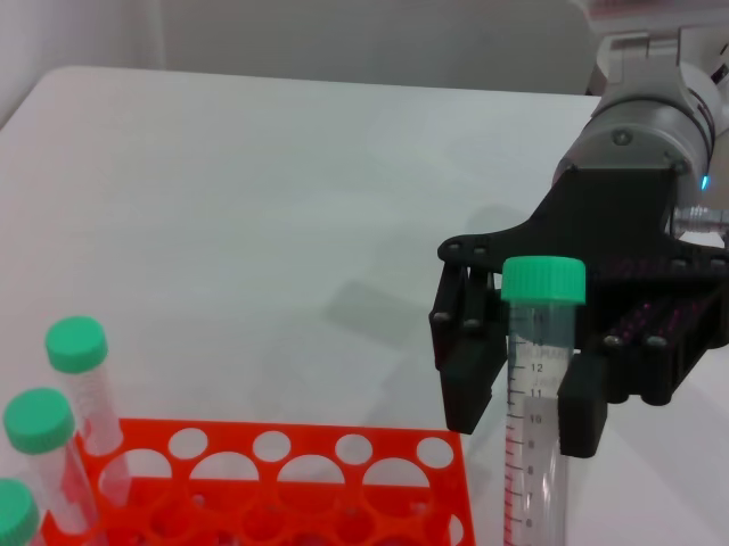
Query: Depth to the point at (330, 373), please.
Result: The photo places the point at (330, 373) at a depth of 0.421 m.
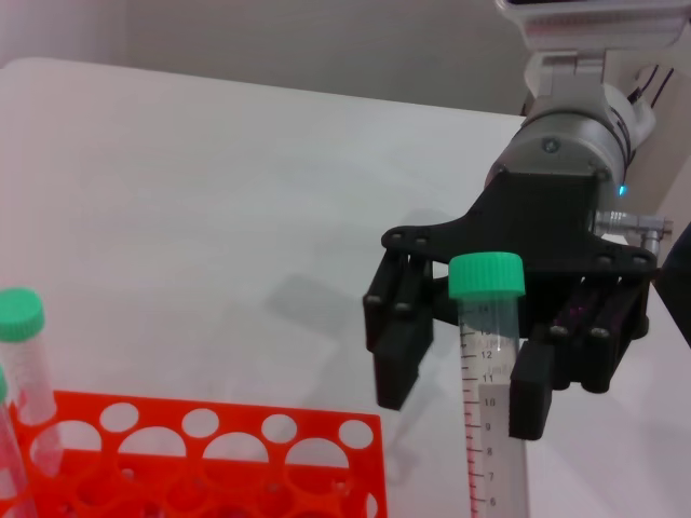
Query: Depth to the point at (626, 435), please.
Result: The photo places the point at (626, 435) at a depth of 0.410 m.
